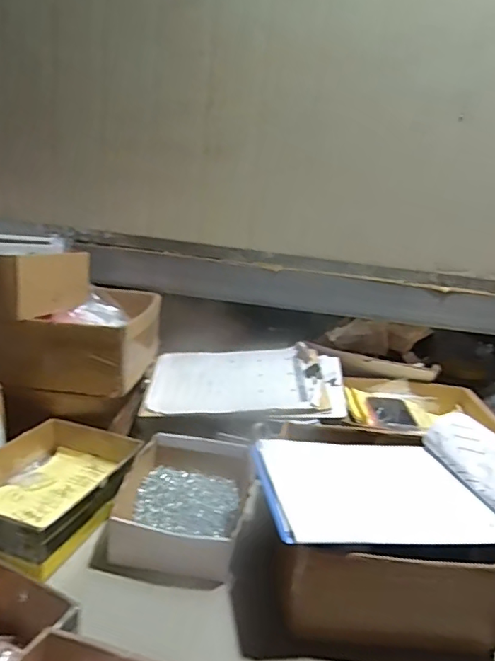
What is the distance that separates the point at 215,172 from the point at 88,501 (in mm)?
630

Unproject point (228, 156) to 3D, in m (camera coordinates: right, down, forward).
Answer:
(-0.036, -0.326, 0.987)

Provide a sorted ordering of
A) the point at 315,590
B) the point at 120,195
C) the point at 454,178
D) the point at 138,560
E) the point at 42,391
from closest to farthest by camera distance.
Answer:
1. the point at 315,590
2. the point at 138,560
3. the point at 42,391
4. the point at 454,178
5. the point at 120,195

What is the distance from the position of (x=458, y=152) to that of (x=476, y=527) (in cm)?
63.7

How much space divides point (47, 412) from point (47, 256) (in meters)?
0.249

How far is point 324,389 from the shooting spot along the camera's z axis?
0.917 metres

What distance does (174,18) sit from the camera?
934mm

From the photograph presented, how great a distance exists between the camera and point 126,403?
3.005ft

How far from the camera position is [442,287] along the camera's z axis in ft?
3.242

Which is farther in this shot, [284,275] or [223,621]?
[284,275]

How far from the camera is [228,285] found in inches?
41.25

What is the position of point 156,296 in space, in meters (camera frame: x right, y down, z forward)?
(-0.175, -0.065, 1.013)

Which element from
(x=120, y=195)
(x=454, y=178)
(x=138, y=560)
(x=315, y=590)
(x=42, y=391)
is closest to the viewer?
(x=315, y=590)

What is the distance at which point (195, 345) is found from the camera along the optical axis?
3.664 feet

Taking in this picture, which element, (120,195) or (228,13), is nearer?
(228,13)

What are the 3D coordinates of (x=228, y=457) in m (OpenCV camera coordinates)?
(-0.030, 0.206, 0.854)

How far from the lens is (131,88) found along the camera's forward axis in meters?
0.972

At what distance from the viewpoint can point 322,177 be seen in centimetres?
98.0

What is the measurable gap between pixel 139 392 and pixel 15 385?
0.218m

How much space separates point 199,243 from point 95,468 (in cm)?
46.4

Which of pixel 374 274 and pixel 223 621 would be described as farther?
pixel 374 274

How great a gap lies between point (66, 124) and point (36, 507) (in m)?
0.700

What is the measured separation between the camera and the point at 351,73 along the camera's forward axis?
36.27 inches
